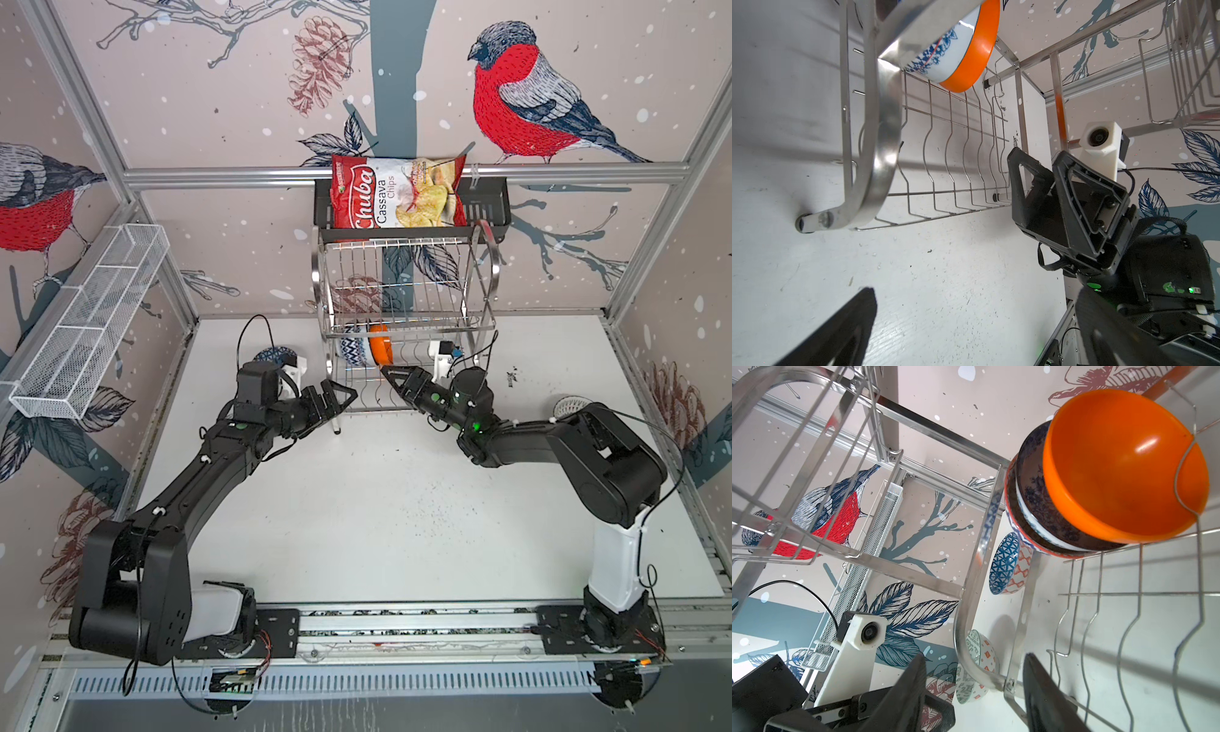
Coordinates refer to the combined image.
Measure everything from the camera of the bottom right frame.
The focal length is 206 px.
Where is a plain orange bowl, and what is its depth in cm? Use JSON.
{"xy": [1126, 467], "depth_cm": 16.3}
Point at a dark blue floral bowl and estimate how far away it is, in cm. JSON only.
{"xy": [1031, 493], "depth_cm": 16.4}
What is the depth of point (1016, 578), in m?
0.34
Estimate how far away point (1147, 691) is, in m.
0.17
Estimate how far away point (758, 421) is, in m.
0.58
